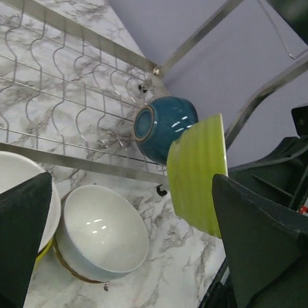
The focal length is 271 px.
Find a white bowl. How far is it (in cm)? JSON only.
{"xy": [101, 231], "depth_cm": 35.7}
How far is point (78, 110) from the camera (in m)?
0.50
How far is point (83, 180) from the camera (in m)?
0.44
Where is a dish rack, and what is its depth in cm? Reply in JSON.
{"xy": [59, 81], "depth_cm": 50.5}
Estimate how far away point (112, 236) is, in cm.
35.6
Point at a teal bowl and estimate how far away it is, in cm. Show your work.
Position in the image: (162, 125)
Opposite edges: (141, 151), (181, 99)
Size in the image = sqrt((181 - 141)^2 + (151 - 99)^2) = 66 px
Real size ≈ 11.1 cm
Depth = focal length * real size / size in the image = 271 * 11.1 / 66 = 45.6 cm
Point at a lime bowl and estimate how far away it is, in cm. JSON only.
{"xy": [198, 170], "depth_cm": 20.7}
